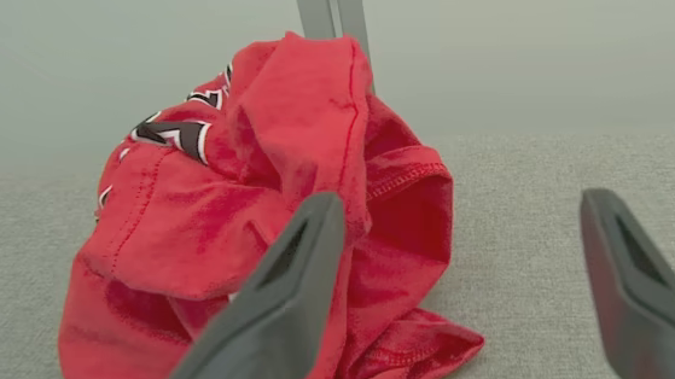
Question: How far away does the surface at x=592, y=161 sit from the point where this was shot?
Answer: 38.9 cm

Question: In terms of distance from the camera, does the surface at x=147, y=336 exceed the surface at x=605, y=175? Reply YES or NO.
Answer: NO

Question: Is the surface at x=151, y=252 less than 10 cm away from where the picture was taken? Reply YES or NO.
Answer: NO

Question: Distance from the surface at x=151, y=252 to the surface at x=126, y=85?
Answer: 64.7 cm

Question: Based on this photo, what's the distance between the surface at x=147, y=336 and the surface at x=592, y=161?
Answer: 29.1 cm

